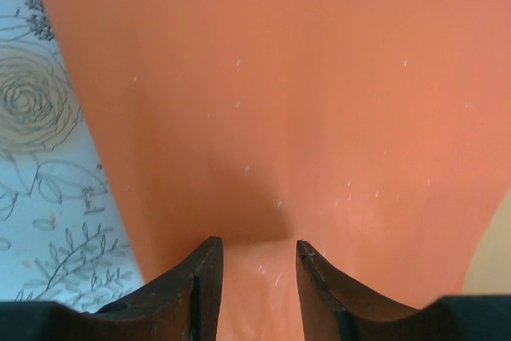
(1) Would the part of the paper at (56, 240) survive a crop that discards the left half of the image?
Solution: No
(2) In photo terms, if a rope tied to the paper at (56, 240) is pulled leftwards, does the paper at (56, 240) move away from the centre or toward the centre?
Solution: Away from the centre
